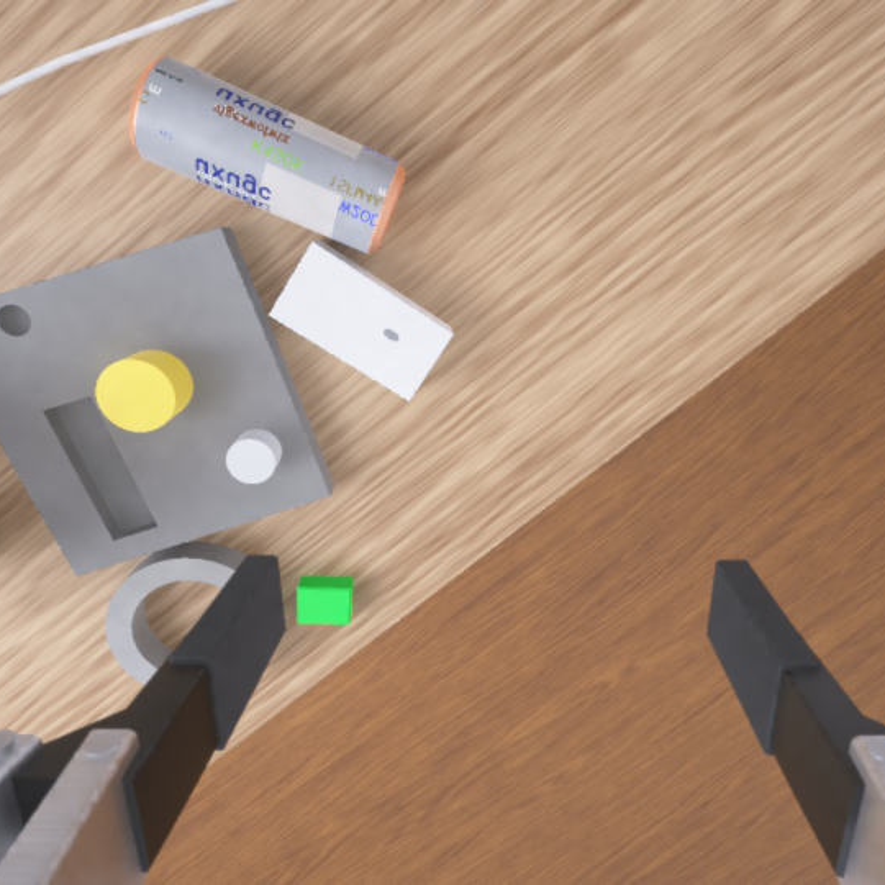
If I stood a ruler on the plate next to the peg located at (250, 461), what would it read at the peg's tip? 21 mm
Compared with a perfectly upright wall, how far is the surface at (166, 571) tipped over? 89°
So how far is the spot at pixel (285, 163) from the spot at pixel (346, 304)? 80 mm
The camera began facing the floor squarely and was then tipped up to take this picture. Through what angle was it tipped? 18°
